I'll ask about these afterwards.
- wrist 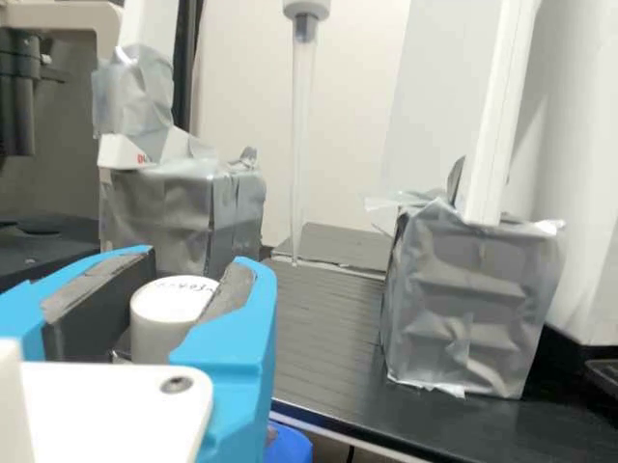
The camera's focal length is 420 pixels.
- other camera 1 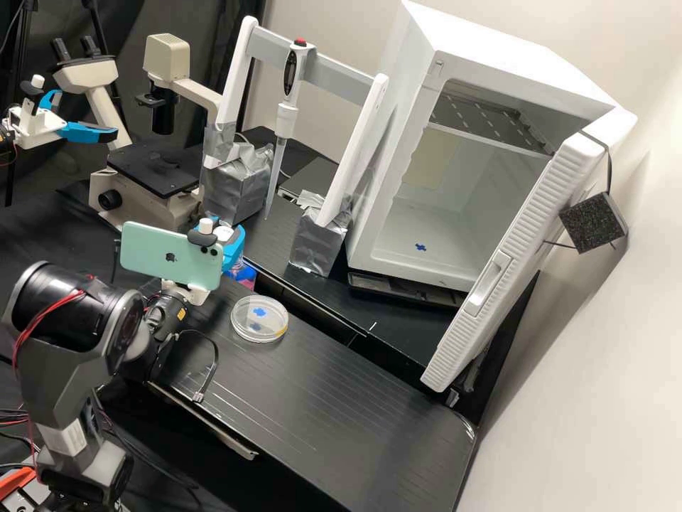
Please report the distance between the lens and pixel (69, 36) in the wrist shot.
37.2 cm.
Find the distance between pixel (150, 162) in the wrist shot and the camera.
34.1 cm.
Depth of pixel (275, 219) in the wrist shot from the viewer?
113.2 cm.
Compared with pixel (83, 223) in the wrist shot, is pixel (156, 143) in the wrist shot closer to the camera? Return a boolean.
True
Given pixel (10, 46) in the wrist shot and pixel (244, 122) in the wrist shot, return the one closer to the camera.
Pixel (10, 46) in the wrist shot.
